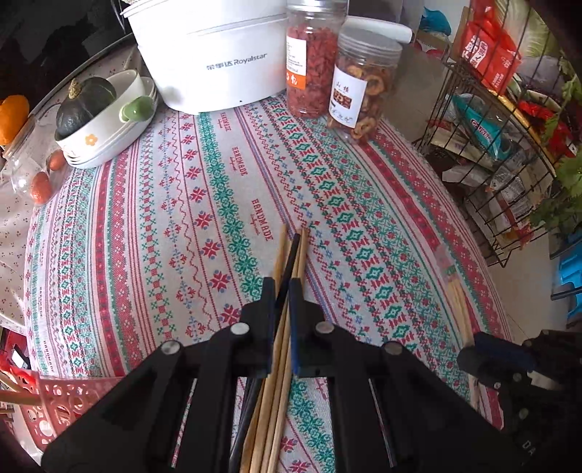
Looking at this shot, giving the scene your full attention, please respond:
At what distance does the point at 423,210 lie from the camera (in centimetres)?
18.6

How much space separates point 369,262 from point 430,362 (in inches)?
4.14

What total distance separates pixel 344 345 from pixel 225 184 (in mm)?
176

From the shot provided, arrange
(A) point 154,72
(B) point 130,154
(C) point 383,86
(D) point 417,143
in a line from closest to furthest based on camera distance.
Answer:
(C) point 383,86 → (A) point 154,72 → (B) point 130,154 → (D) point 417,143

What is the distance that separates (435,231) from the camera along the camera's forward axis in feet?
0.576

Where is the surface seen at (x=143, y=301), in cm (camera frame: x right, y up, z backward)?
(-11.8, -6.2, -15.8)

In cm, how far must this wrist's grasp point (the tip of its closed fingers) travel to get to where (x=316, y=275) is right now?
4.5

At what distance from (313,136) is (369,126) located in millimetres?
63

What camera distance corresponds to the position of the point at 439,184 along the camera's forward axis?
201 millimetres

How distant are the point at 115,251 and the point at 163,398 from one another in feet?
0.625

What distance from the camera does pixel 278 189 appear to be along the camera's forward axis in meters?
0.200

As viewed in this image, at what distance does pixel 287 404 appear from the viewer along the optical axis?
0.124m

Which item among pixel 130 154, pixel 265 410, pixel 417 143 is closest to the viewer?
pixel 265 410

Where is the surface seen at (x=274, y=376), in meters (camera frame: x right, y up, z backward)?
(-0.004, -0.102, -0.131)

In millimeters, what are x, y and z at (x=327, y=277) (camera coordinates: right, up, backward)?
(35, -37, -166)

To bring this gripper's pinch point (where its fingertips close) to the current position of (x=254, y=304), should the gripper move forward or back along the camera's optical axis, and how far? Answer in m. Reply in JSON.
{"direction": "back", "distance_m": 0.035}

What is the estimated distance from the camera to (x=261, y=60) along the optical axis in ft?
0.630

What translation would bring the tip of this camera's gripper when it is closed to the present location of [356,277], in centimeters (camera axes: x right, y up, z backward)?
(5.9, -0.3, -3.4)

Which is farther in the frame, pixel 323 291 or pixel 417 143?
pixel 417 143

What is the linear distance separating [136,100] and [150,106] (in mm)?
20

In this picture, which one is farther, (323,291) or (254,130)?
(254,130)

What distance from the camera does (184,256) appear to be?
0.577 ft

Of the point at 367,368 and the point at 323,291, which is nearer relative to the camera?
the point at 367,368

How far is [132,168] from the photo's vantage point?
0.728 feet

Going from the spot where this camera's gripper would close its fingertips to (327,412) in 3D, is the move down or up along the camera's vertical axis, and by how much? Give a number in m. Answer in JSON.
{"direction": "down", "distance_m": 0.099}

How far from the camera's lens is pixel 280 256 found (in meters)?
0.172

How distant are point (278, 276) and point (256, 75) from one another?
8.40 inches
